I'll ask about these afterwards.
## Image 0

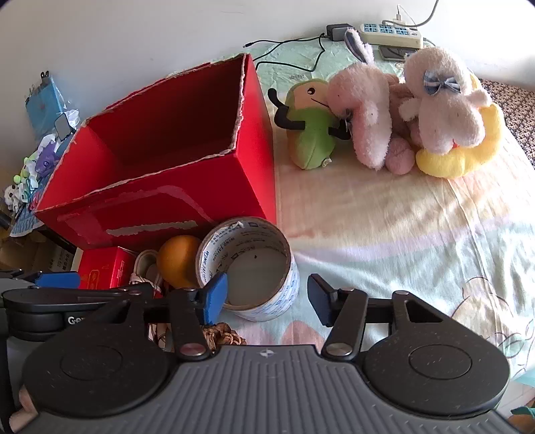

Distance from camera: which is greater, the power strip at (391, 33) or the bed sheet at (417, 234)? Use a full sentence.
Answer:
Between the power strip at (391, 33) and the bed sheet at (417, 234), the greater distance from the camera belongs to the power strip.
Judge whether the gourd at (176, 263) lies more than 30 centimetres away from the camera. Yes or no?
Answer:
No.
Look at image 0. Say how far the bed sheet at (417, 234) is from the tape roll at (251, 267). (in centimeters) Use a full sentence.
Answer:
The straight-line distance between the bed sheet at (417, 234) and the tape roll at (251, 267) is 18.0 centimetres.
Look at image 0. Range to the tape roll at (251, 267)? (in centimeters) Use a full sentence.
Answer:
The tape roll at (251, 267) appears at a camera distance of 25.6 centimetres.
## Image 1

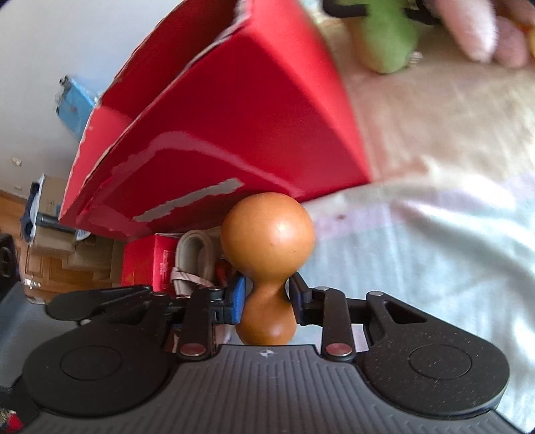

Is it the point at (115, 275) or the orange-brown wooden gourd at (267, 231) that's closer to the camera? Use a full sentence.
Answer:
Of the point at (115, 275) and the orange-brown wooden gourd at (267, 231), the one in front from the camera's view is the orange-brown wooden gourd at (267, 231).
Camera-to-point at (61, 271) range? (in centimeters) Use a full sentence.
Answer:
Looking through the camera, the point at (61, 271) is about 166.5 centimetres away.
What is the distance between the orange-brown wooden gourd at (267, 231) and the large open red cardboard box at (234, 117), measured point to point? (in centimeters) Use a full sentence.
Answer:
distance from the orange-brown wooden gourd at (267, 231) to the large open red cardboard box at (234, 117) is roughly 5.5 centimetres
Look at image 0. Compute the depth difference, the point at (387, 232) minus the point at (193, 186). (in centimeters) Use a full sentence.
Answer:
The front-to-back separation from the point at (193, 186) back to the point at (387, 232) is 5.1 centimetres.
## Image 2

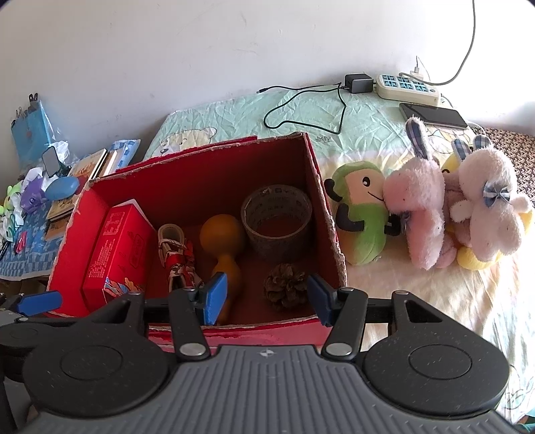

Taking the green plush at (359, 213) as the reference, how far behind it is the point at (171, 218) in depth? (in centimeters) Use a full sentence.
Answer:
From the camera, the point at (171, 218) is more distant than the green plush at (359, 213) by 9.0 centimetres.
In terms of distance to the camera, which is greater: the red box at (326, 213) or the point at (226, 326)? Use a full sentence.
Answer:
When the red box at (326, 213) and the point at (226, 326) are compared by camera distance, the farther is the red box at (326, 213).
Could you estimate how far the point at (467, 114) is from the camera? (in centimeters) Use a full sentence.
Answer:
The distance between the camera and the point at (467, 114) comes out to 58.7 centimetres.
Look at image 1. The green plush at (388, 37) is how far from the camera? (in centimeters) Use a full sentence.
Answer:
The green plush at (388, 37) sits 12.7 centimetres from the camera.
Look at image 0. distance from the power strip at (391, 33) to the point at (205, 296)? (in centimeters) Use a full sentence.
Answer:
Measured in 3D, the distance from the power strip at (391, 33) to the point at (205, 296) is 66.4 centimetres.
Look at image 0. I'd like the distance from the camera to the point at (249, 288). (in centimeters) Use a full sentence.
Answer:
The camera sees the point at (249, 288) at a depth of 24.4 centimetres.
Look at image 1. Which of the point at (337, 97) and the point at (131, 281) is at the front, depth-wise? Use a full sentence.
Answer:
Of the point at (131, 281) and the point at (337, 97), the one nearer the lens is the point at (337, 97).
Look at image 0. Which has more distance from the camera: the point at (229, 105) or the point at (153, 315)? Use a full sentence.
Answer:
In terms of distance to the camera, between the point at (153, 315) and the point at (229, 105) the larger belongs to the point at (229, 105).
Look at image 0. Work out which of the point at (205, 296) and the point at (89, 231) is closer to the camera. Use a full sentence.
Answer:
Between the point at (205, 296) and the point at (89, 231), the lens is nearest to the point at (205, 296).
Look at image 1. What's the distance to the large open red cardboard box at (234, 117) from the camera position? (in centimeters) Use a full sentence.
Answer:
The large open red cardboard box at (234, 117) has a depth from the camera of 9.6 centimetres.
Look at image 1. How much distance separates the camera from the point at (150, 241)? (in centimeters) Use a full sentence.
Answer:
The point at (150, 241) sits 22.2 centimetres from the camera.
